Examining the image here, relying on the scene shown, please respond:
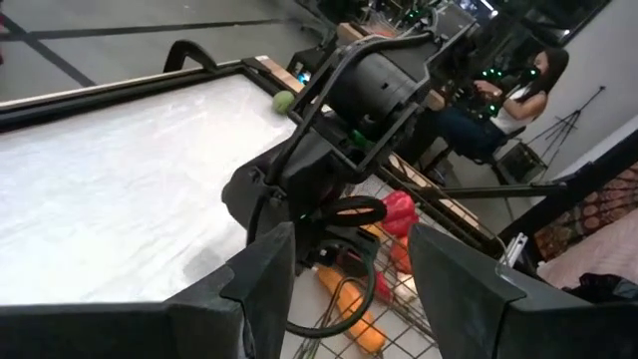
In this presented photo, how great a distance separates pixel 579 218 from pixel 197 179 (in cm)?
335.7

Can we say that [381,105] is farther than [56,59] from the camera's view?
No

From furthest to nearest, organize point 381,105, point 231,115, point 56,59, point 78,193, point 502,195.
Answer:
point 56,59 → point 502,195 → point 231,115 → point 78,193 → point 381,105

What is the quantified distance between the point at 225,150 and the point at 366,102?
1.170ft

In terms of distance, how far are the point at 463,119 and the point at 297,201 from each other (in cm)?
230.9

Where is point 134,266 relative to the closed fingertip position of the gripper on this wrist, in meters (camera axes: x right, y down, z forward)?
(-0.205, 0.068, 0.222)

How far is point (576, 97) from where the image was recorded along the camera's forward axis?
11.993ft

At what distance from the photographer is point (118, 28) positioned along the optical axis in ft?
7.145

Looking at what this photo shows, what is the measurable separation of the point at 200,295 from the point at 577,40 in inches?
188.63

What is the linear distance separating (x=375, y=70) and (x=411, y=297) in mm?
385

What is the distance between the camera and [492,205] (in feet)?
11.691

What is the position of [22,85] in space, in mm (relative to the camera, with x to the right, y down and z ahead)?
(-1351, -439, 1442)

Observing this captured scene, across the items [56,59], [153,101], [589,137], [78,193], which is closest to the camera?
[78,193]

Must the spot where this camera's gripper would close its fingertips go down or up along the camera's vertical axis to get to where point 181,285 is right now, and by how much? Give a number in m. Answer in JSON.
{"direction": "down", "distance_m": 0.091}

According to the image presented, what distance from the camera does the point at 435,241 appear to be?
87mm

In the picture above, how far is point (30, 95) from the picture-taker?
4.681 feet

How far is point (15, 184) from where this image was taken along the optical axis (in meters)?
0.326

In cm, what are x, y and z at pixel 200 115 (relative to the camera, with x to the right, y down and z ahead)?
(-21.4, -11.9, 56.9)

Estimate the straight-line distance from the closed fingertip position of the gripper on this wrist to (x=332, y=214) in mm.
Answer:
147

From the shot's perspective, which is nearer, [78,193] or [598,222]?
[78,193]

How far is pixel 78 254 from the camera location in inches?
12.29

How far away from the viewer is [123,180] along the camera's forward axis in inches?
15.55

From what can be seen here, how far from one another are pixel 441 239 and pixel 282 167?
148 mm

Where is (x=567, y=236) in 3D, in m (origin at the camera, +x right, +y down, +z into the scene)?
(2.168, 0.477, 2.820)

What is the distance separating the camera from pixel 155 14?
2596mm

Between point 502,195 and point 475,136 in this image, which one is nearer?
point 502,195

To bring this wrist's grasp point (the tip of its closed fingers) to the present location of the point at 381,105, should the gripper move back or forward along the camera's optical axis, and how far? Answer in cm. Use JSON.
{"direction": "forward", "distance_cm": 12.7}
